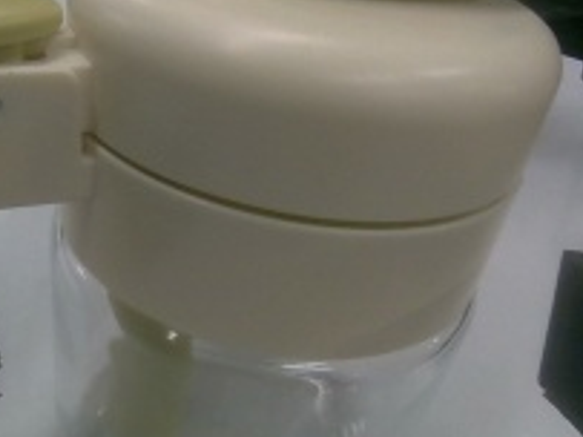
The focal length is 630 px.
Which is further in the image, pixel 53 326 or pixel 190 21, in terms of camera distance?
pixel 53 326

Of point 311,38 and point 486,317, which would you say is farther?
point 486,317

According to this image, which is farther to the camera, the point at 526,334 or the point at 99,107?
the point at 526,334

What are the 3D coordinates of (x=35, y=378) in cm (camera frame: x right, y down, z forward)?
(-7.2, 4.5, 16.6)

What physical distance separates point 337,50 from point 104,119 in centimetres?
3.3

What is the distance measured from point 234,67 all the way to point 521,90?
0.125ft

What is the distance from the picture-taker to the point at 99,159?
0.088 m

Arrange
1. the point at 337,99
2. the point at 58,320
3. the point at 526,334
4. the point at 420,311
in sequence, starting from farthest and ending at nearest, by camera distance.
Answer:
the point at 526,334 > the point at 58,320 > the point at 420,311 > the point at 337,99

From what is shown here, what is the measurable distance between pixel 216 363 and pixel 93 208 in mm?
34

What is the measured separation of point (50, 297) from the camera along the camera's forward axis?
0.192 meters

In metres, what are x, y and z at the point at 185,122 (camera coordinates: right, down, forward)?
(-0.014, -0.012, 0.079)

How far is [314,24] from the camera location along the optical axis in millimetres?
80

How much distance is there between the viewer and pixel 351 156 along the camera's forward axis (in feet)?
0.260

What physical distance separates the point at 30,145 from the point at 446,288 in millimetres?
65

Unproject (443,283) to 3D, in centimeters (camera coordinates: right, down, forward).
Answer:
(2.3, 1.0, 9.9)

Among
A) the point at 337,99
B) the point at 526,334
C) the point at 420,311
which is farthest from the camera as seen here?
the point at 526,334

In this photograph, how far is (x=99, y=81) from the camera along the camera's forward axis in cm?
8.4

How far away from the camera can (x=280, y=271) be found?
0.285 ft

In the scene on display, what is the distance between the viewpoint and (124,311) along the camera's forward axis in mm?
100

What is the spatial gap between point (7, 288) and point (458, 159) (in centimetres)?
15.8

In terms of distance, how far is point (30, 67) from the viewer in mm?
79

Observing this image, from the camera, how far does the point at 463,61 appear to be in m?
0.082
